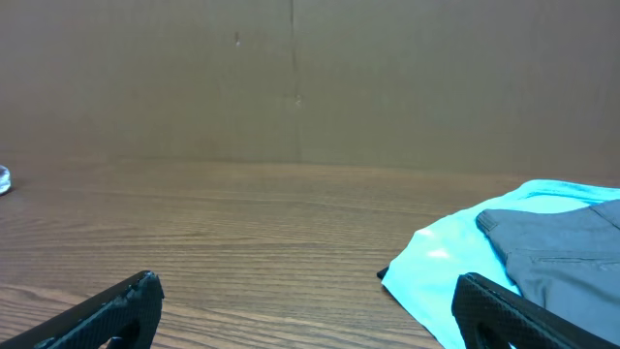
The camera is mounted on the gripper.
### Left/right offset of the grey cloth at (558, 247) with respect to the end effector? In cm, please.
Approximately 27.7cm to the right.

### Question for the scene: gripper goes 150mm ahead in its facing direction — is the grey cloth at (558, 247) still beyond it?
yes

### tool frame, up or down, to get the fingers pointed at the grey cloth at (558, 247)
You'd move down.

